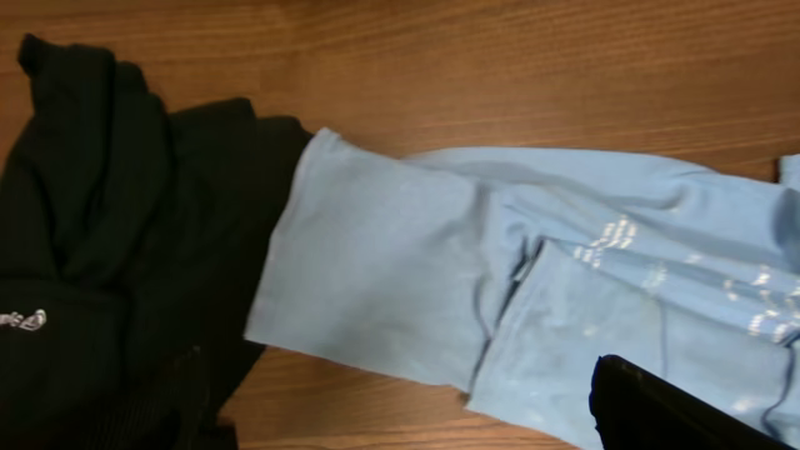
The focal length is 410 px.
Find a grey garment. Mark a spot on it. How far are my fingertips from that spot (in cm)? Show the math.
Where the fingertips would meet: pixel (396, 369), depth ≈ 9.5 cm
Grey garment: pixel (476, 266), depth ≈ 35.0 cm
Ahead = object depth - fingertip depth = 35.0 - 9.5 = 25.5 cm
Right of the fingertips ≈ 6.6 cm
Down from the fingertips ≈ 0.2 cm
Distance = √(ahead² + right² + down²) = √(25.5² + 6.6² + 0.2²) = 26.3 cm
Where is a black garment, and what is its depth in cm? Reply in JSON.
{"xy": [145, 191], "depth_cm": 32.2}
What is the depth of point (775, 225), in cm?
35.8
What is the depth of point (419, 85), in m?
0.36
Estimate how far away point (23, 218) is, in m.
0.32
